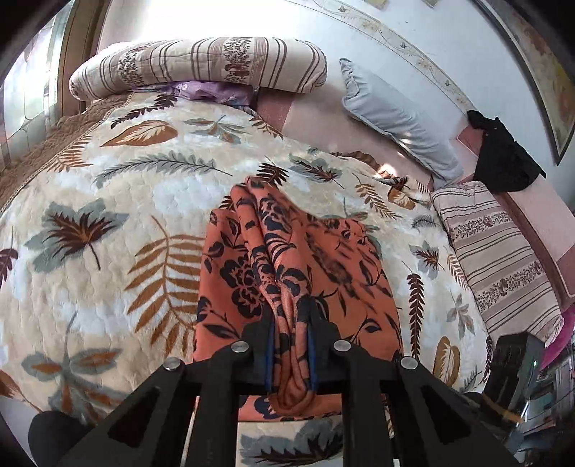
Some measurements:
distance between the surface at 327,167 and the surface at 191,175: 37.5 cm
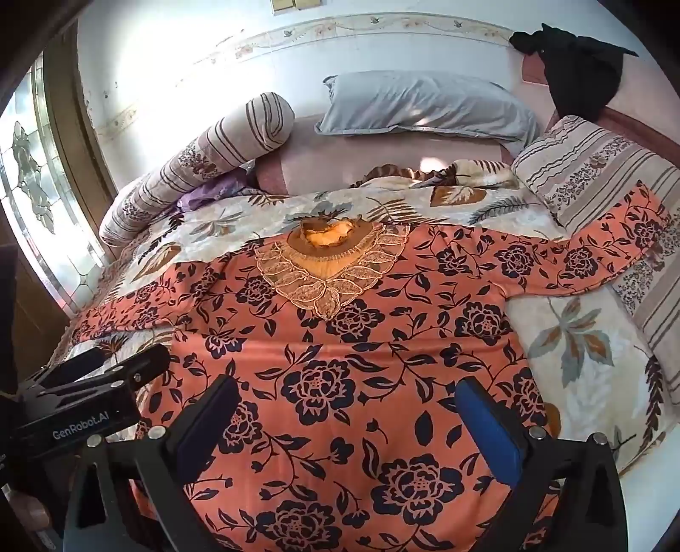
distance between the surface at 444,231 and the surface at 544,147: 45.9 cm
